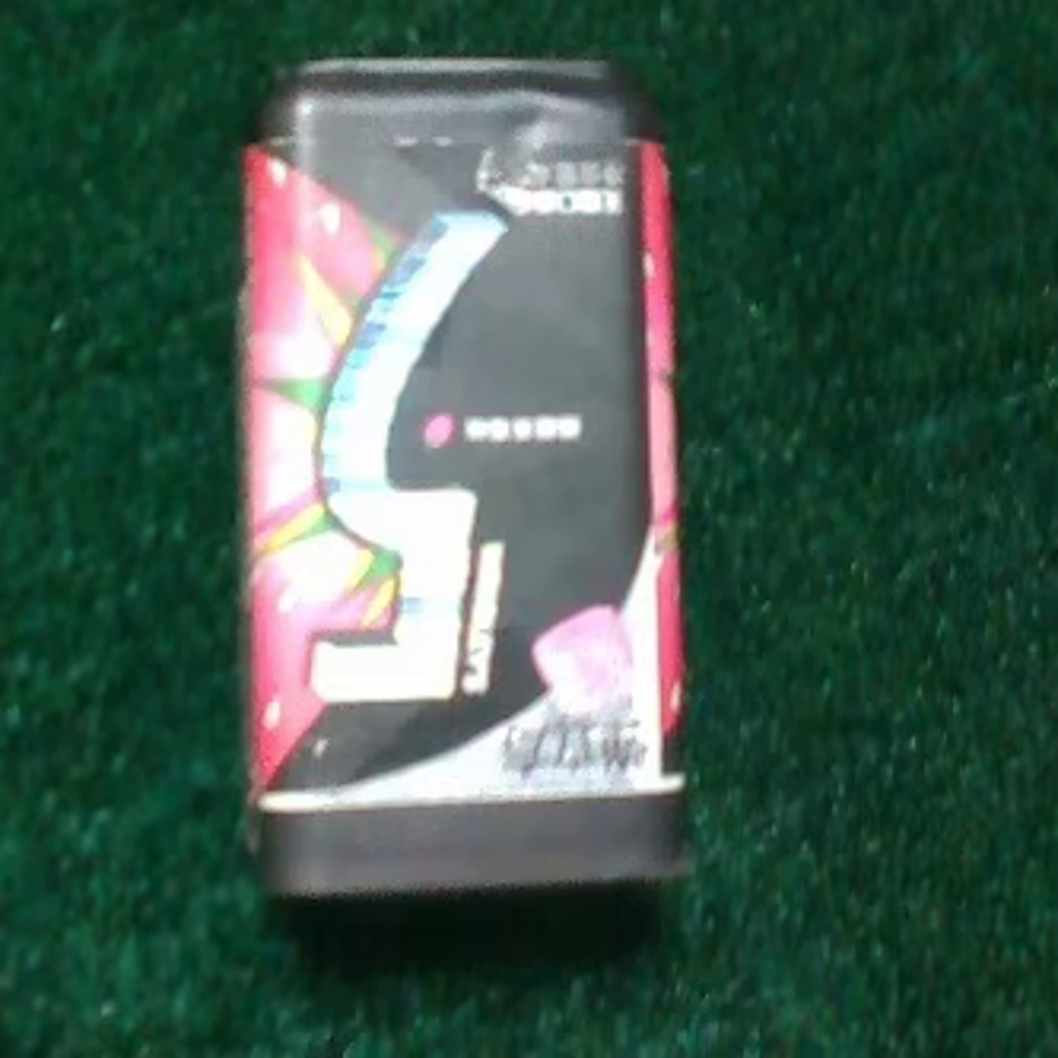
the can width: 1.6 in
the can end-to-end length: 3.1 in
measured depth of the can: 7.2 in
